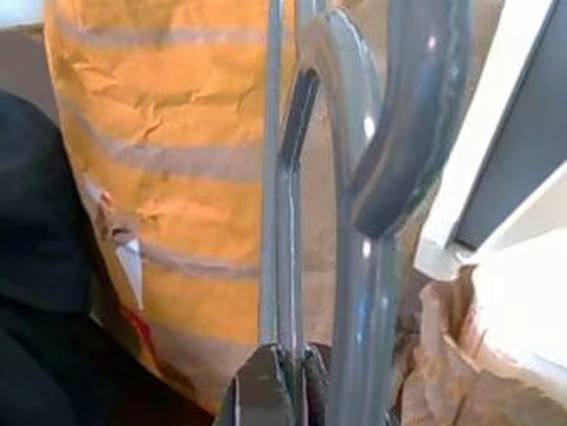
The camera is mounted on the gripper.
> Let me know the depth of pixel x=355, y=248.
Approx. 0.057 m
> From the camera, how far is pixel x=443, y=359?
Approx. 0.303 m
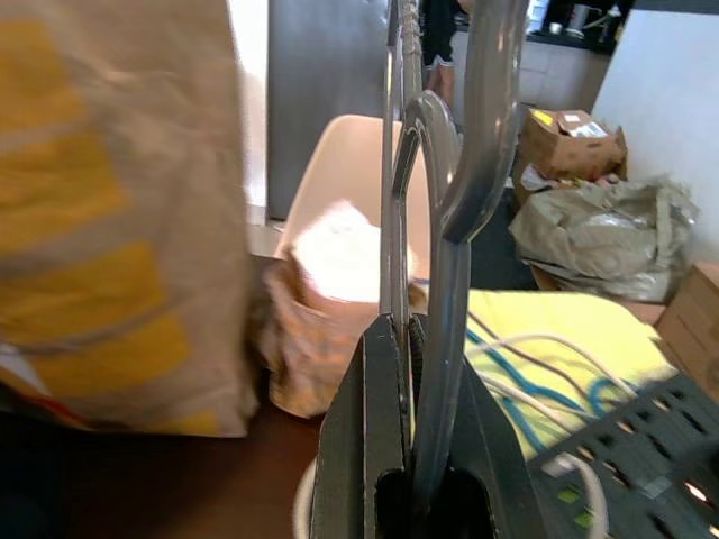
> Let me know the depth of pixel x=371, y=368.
Approx. 0.080 m
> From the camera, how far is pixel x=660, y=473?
Approx. 0.247 m
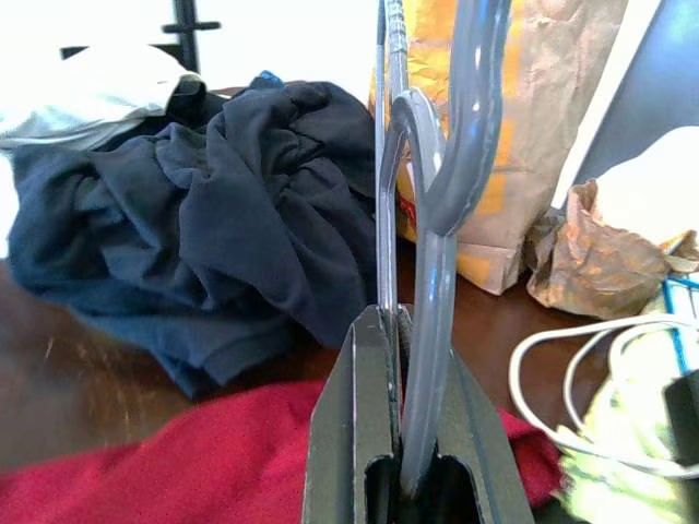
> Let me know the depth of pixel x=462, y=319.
Approx. 0.387 m
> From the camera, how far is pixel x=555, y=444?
Approx. 0.266 m
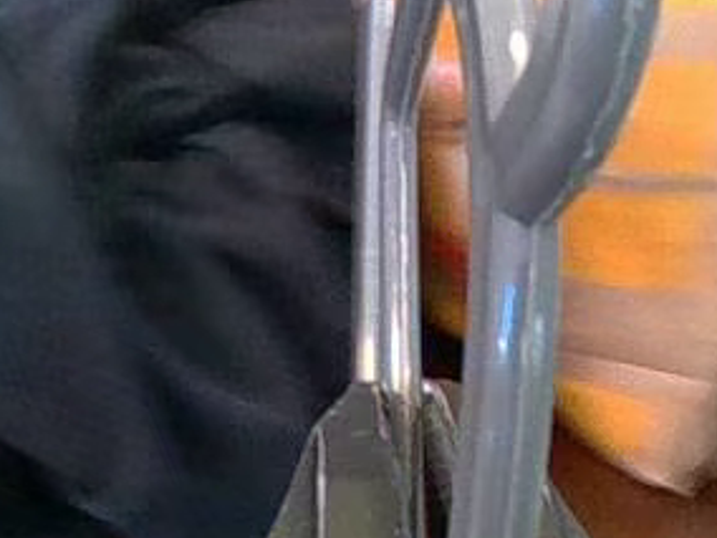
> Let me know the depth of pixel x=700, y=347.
Approx. 0.340 m
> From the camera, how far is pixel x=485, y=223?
Approx. 0.058 m
